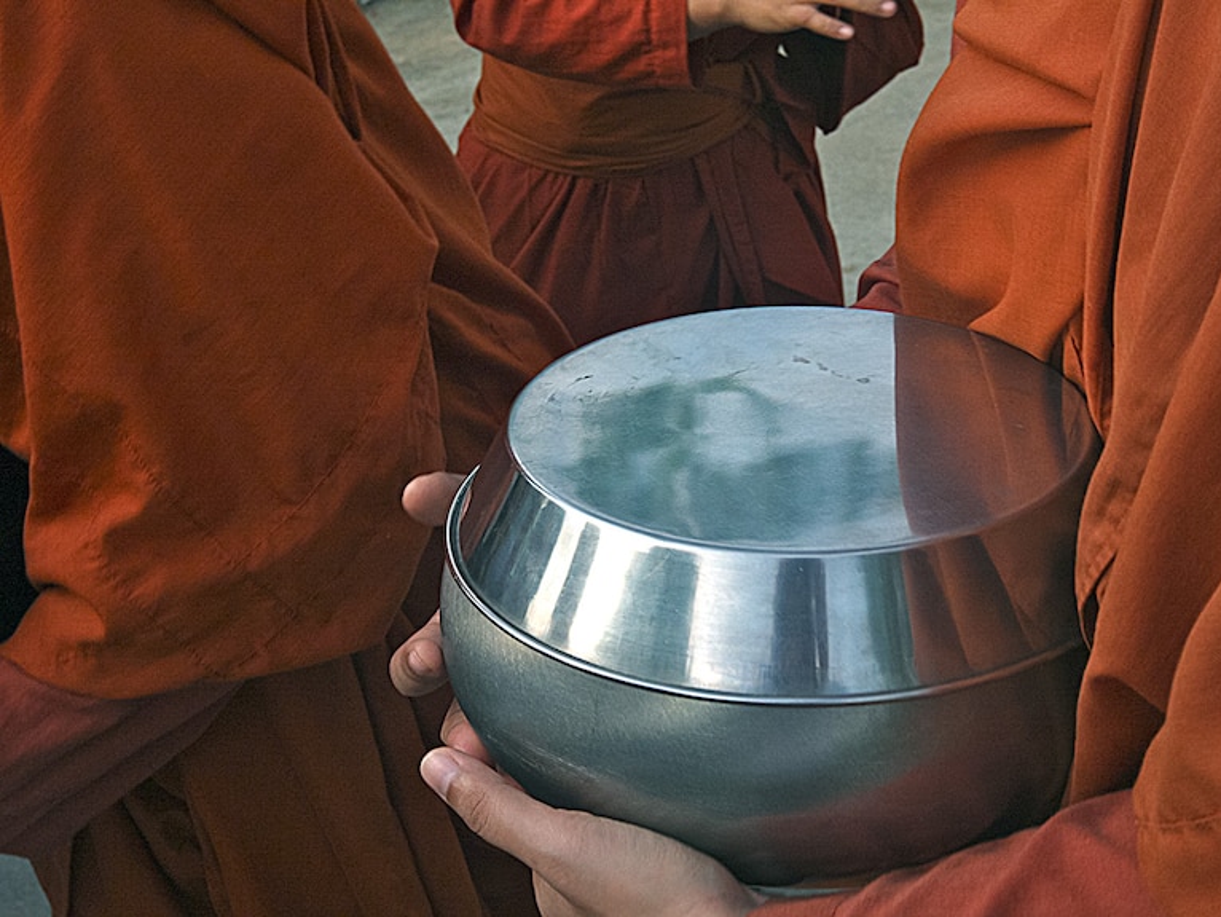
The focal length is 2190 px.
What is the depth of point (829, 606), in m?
0.724
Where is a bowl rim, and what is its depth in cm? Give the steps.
Pixel: (698, 691)
Endpoints: (440, 605), (1081, 648)
Apparent span = sqrt((1081 - 440)**2 + (648 - 605)**2) = 642 px
Physical span ~ 22.6 cm
Distance from the camera = focal length * physical span / apparent span = 2190 * 22.6 / 642 = 77.1 cm
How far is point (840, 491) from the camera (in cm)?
75.8
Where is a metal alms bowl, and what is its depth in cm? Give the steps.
Pixel: (781, 589)
Endpoints: (447, 584), (1068, 589)
Apparent span = sqrt((1068 - 447)**2 + (589 - 584)**2) = 621 px
Physical span ~ 21.4 cm
Distance from the camera = focal length * physical span / apparent span = 2190 * 21.4 / 621 = 75.5 cm
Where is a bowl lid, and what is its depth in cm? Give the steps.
Pixel: (762, 488)
Endpoints: (451, 546), (1087, 426)
Apparent span = sqrt((1087 - 451)**2 + (546 - 426)**2) = 647 px
Physical span ~ 23.0 cm
Distance from the camera = focal length * physical span / apparent span = 2190 * 23.0 / 647 = 77.9 cm
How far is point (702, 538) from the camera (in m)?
0.735
